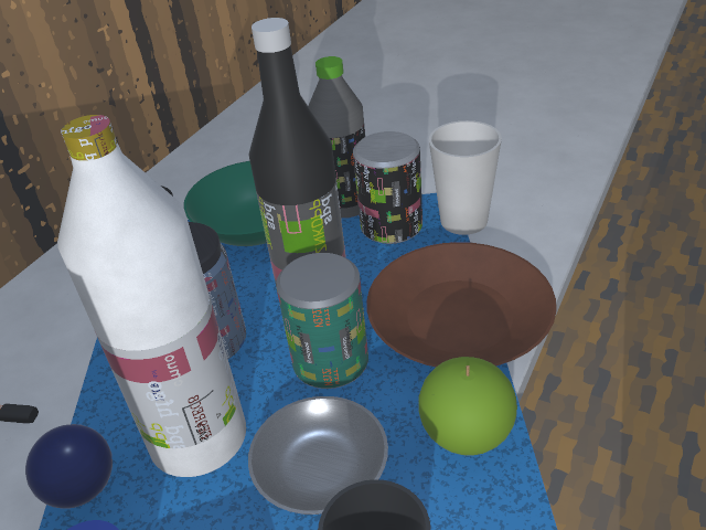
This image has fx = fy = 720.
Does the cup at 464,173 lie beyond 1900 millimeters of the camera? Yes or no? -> No.
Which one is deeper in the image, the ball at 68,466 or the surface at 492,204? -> surface at 492,204
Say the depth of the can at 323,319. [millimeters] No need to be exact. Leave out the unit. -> 616
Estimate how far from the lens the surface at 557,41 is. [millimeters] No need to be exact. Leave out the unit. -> 1229
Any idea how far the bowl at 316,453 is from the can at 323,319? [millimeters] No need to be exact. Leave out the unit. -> 114
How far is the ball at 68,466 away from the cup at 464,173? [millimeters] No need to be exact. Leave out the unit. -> 476
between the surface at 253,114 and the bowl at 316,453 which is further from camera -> surface at 253,114
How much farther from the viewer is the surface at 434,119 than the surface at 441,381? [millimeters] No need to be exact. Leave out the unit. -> 478
